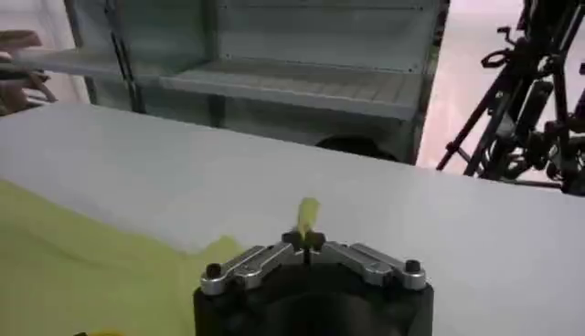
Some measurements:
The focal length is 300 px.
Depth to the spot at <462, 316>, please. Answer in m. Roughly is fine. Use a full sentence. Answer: The range from the camera to the spot at <462, 316> is 0.22 meters.
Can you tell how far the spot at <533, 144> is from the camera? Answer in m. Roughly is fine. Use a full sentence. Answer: The spot at <533, 144> has a depth from the camera of 0.79 meters.
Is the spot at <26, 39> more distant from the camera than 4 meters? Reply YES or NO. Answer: NO
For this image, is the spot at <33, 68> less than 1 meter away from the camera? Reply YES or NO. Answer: NO
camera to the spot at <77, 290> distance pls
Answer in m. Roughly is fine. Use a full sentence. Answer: The spot at <77, 290> appears at a camera distance of 0.25 meters.
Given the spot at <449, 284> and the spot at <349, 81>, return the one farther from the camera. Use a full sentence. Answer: As for the spot at <449, 284> and the spot at <349, 81>, the farther away is the spot at <349, 81>.
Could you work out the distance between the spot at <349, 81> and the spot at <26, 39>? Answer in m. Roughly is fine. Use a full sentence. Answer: Taking depth into account, the spot at <349, 81> and the spot at <26, 39> are 2.45 meters apart.
